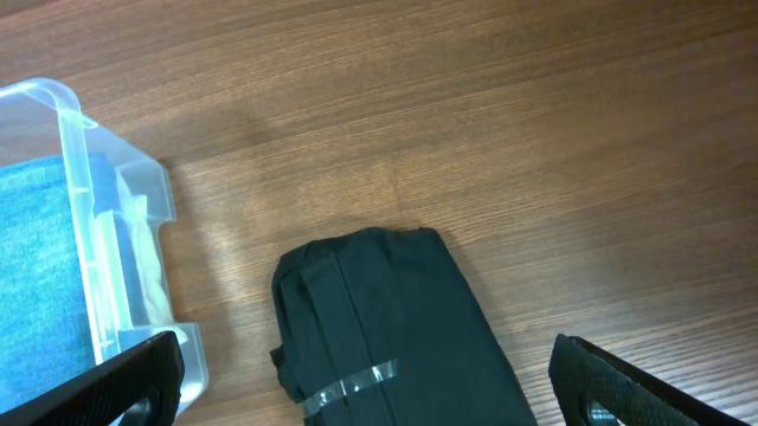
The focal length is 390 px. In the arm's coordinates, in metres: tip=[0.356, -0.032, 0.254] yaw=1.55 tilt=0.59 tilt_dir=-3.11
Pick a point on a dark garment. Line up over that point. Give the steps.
Dark garment: pixel (374, 301)
Going straight down, the gripper lands at: (386, 297)
Gap right in the picture: about -0.010 m
Gap up in the picture: about -0.003 m
Picture right, in the arm's axes = (cos(yaw), sin(yaw)) = (cos(1.55), sin(1.55)) = (0.021, 1.000)
Picture up, in the arm's axes = (-sin(yaw), cos(yaw)) = (-1.000, 0.021)
Move = gap right * picture right + gap up * picture up = -0.010 * (0.021, 1.000) + (-0.003) * (-1.000, 0.021) = (0.003, -0.010) m
New position = tip + move = (0.356, -0.032) + (0.003, -0.010) = (0.359, -0.042) m
Length of the move = sqrt(0.003^2 + (-0.010)^2) = 0.010 m
Already lined up (within 0.02 m)? 0.010 < 0.02, so yes
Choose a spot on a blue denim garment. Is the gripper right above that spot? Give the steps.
Blue denim garment: pixel (45, 337)
Going straight down, the gripper lands at: (386, 297)
Gap right in the picture: about -0.242 m
Gap up in the picture: about -0.028 m
Picture right, in the arm's axes = (cos(yaw), sin(yaw)) = (cos(1.55), sin(1.55)) = (0.021, 1.000)
Picture up, in the arm's axes = (-sin(yaw), cos(yaw)) = (-1.000, 0.021)
Move = gap right * picture right + gap up * picture up = -0.242 * (0.021, 1.000) + (-0.028) * (-1.000, 0.021) = (0.023, -0.243) m
New position = tip + move = (0.356, -0.032) + (0.023, -0.243) = (0.379, -0.275) m
Length of the move = sqrt(0.023^2 + (-0.243)^2) = 0.244 m
Lined up (within 0.02 m)? 0.244 >= 0.02, so no
